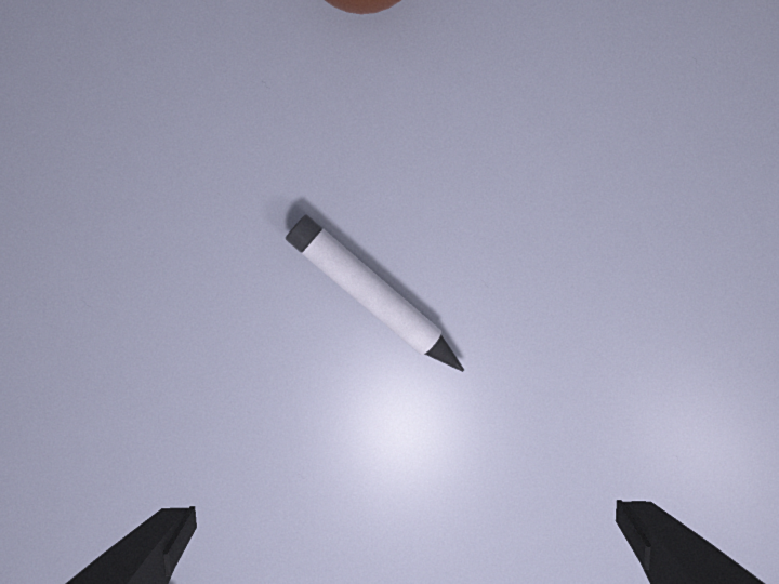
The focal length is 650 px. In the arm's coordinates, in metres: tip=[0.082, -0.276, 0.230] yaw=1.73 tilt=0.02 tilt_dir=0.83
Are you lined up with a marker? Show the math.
Marker: pixel (370, 291)
Spot straight below the gripper: (395, 268)
Gap right in the picture ≈ -0.014 m
Gap up in the picture ≈ -0.009 m
Picture right, in the arm's axes = (cos(yaw), sin(yaw)) = (cos(1.73), sin(1.73)) = (-0.159, 0.987)
Picture up, in the arm's axes = (-sin(yaw), cos(yaw)) = (-0.987, -0.159)
Move = gap right × picture right + gap up × picture up = -0.014 × (-0.159, 0.987) + (-0.009) × (-0.987, -0.159) = (0.011, -0.012) m
New position = tip + move = (0.082, -0.276) + (0.011, -0.012) = (0.093, -0.288) m
Length of the move = √(0.011² + (-0.012)²) = 0.016 m
Lined up (within 0.02 m)? 0.016 < 0.02, so yes
